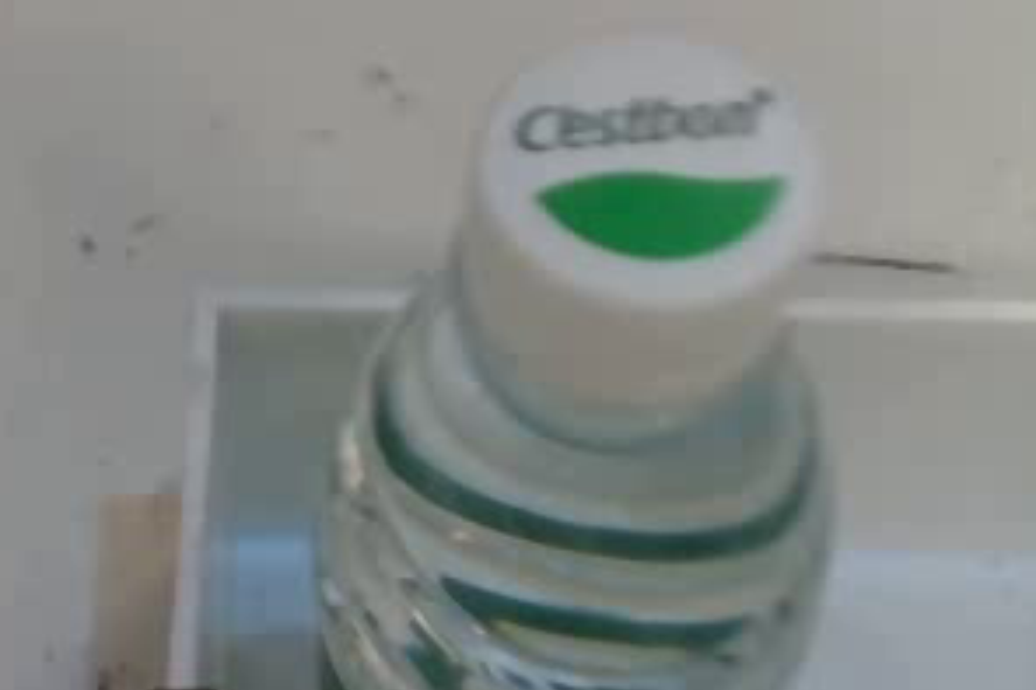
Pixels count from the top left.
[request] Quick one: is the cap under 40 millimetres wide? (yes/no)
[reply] Yes.
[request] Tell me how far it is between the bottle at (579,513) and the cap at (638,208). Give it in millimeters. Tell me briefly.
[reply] Straight line: 40 millimetres.
